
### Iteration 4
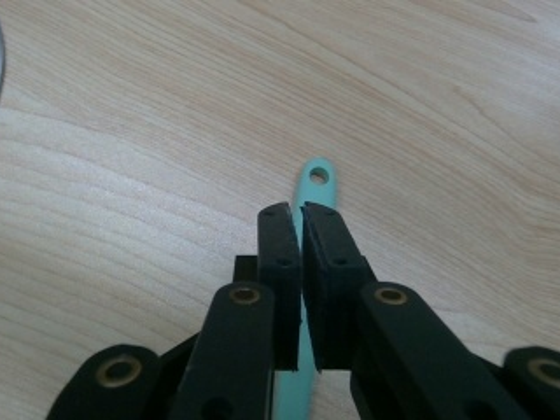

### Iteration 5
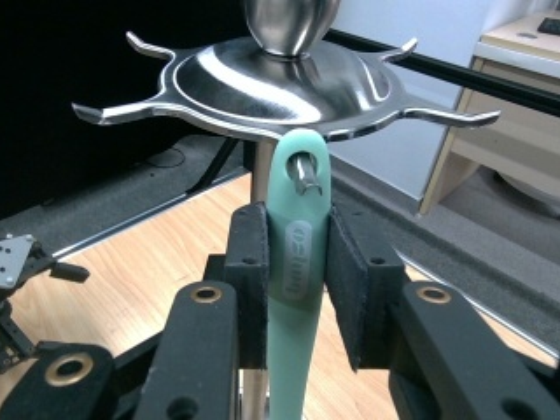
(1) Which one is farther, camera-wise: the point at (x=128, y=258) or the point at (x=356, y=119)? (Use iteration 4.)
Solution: point at (x=356, y=119)
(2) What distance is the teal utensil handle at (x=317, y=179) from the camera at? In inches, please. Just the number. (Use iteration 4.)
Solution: 6.3
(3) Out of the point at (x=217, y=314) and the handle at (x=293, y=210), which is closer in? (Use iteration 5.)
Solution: point at (x=217, y=314)
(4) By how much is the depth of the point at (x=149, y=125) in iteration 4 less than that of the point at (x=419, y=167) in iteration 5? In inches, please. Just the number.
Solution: 56.1
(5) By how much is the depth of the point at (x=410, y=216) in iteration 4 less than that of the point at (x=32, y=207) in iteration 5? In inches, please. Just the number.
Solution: 56.3
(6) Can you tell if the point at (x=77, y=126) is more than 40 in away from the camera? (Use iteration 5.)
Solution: yes
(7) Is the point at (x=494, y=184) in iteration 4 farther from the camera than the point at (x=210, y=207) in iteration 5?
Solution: no
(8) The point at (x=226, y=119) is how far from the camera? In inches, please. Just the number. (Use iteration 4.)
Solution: 6.5
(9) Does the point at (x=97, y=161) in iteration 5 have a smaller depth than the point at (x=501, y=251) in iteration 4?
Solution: no
